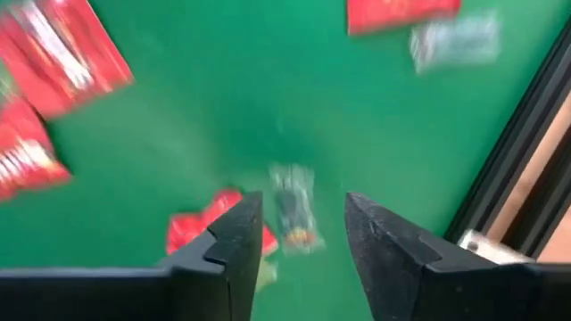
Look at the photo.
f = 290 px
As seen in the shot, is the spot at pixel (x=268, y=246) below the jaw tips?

yes

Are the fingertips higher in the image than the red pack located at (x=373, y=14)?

no

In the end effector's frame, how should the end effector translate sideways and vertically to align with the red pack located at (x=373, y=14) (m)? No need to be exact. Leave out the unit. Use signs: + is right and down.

[+0.06, -0.08]

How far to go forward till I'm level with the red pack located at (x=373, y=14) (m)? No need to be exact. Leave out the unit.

0.15

